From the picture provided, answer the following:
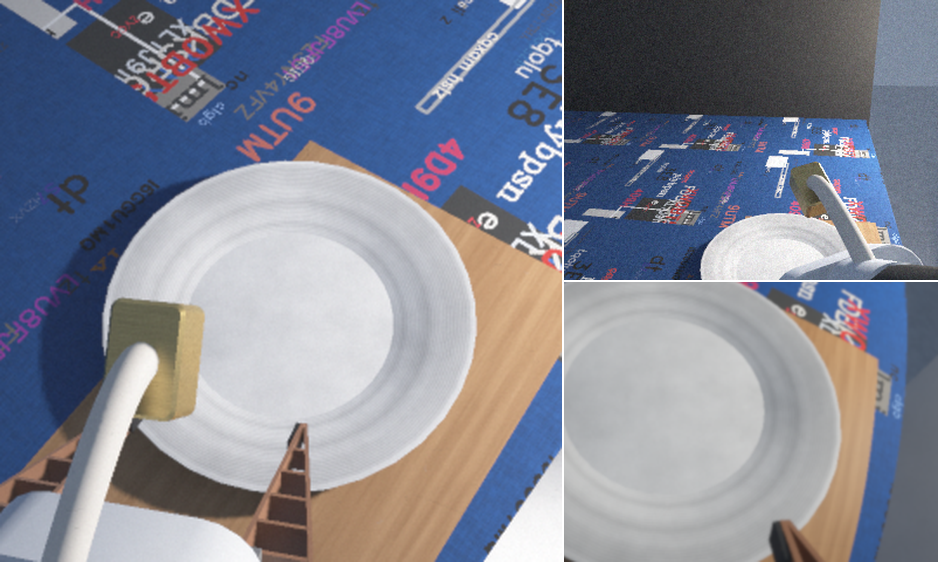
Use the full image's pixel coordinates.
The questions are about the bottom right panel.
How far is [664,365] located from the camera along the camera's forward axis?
221 mm

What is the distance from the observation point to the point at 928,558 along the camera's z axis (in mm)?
568

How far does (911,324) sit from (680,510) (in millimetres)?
1994

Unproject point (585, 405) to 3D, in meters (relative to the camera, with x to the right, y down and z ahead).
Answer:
(-0.099, -0.010, 0.190)

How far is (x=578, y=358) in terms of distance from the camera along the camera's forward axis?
203 millimetres

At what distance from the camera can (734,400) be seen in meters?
0.226

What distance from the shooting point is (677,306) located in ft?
0.804

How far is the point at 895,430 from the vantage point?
269 millimetres

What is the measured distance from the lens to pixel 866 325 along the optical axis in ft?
1.058

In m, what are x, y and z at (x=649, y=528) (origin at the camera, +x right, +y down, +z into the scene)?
(-0.050, 0.055, 0.164)

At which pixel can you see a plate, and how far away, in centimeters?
(658, 422), 20.1 centimeters

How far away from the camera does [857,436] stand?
25.1 centimetres

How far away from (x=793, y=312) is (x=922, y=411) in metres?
0.719
